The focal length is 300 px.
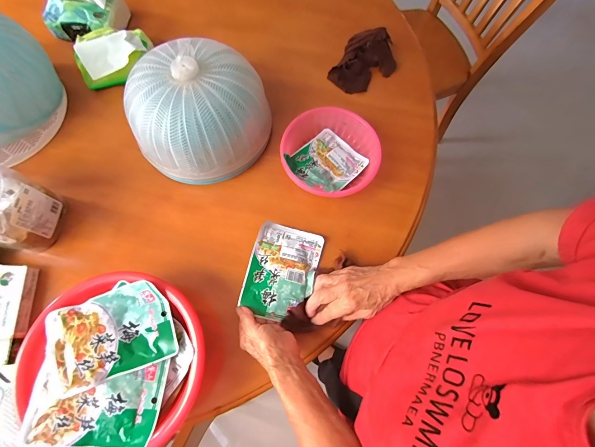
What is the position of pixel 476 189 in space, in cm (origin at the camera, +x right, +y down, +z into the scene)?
(92.4, -17.6, 155.8)

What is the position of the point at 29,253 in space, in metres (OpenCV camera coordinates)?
(-0.439, 0.049, 0.495)

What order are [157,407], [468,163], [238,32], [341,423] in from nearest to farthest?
[341,423] < [157,407] < [238,32] < [468,163]

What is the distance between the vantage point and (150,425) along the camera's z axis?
14.94 inches

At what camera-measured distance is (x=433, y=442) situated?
0.738 feet

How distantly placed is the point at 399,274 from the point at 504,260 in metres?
0.12

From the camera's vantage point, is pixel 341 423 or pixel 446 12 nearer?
pixel 341 423

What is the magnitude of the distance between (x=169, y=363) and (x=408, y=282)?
344 millimetres

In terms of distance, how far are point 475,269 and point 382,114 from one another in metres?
0.36

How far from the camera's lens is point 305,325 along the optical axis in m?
0.47

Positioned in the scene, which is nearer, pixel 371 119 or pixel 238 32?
pixel 371 119

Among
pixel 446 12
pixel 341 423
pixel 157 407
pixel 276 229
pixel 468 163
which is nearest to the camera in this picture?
pixel 341 423

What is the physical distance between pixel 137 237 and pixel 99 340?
0.584 ft

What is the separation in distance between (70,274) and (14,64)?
34.6 cm

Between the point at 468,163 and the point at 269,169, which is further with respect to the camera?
the point at 468,163

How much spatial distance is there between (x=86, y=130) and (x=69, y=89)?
109 mm

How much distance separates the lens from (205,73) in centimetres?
46.5

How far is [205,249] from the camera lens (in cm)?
51.4

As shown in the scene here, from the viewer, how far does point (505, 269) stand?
365 mm

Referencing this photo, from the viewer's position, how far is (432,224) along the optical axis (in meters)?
1.59

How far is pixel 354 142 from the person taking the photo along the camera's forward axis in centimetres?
57.1

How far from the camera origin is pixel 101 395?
0.38 metres

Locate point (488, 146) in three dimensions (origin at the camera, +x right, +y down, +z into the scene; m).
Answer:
(0.943, -0.380, 1.493)
